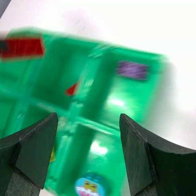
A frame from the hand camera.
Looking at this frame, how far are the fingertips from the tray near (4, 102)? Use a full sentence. The tray near (4, 102) is located 35.7 cm from the end effector's fingertips.
